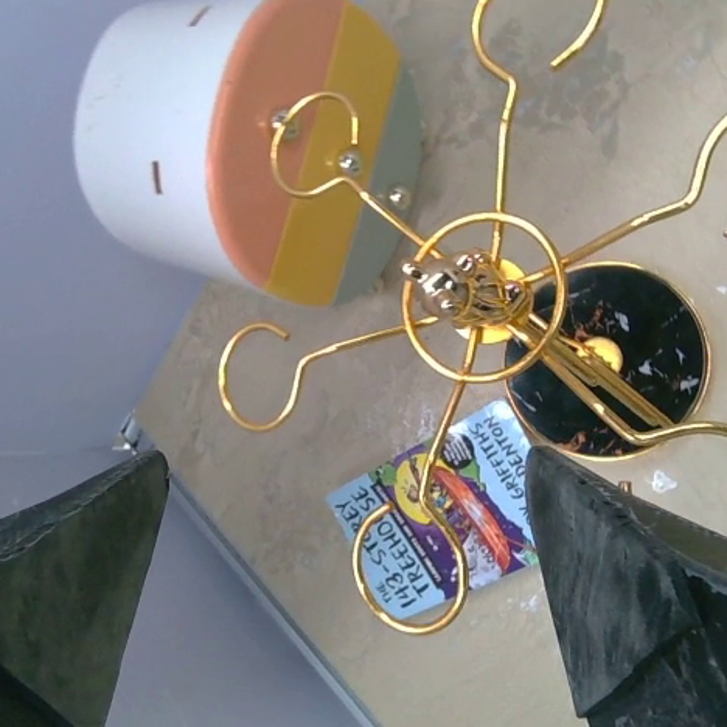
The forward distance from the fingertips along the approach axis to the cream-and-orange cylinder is 319 mm.
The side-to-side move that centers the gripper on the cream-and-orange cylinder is 114 mm left.
